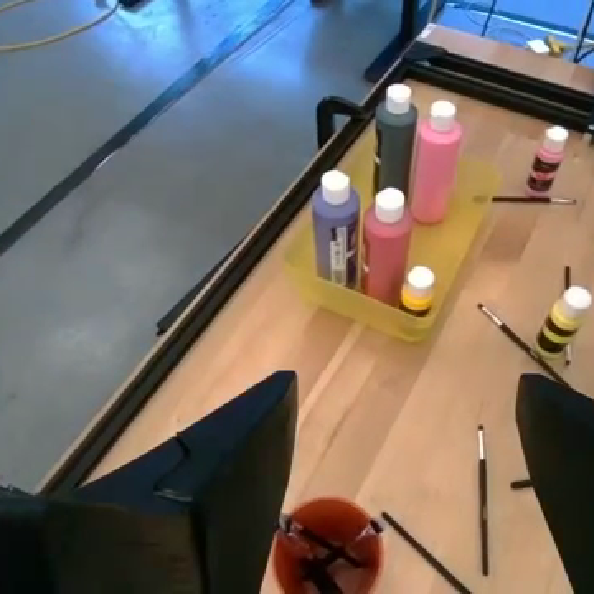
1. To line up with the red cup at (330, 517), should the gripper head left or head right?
left
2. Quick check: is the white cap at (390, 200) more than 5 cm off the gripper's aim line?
No
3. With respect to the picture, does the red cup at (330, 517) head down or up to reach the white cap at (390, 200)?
up
